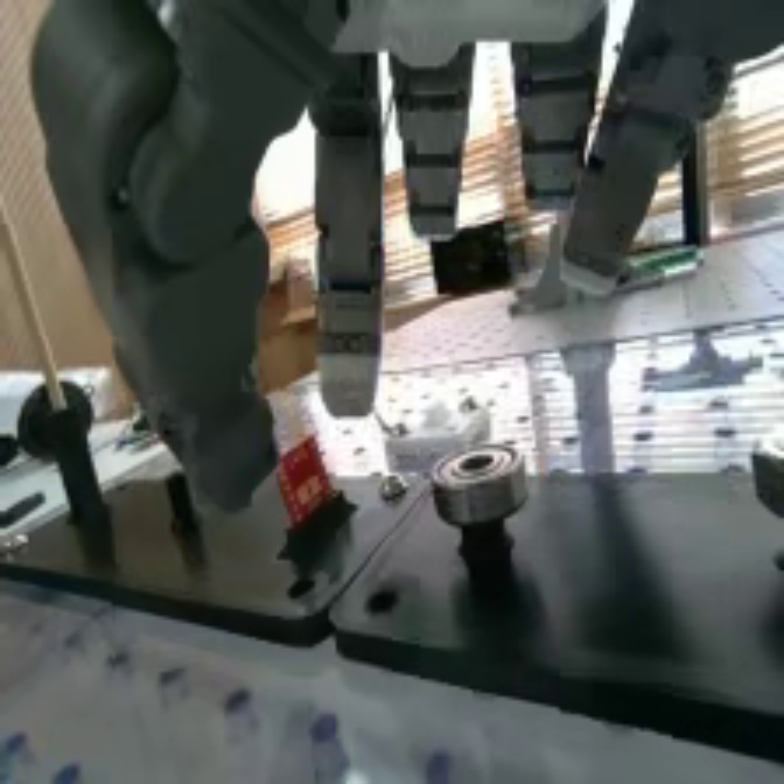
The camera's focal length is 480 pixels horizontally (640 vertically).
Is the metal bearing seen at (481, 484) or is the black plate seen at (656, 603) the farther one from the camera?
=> The metal bearing.
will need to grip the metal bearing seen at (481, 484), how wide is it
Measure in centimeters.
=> 2.2 centimeters.
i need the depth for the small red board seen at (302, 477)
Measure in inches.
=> 6.0 inches.
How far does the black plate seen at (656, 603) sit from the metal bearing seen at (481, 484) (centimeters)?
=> 3.9 centimeters.
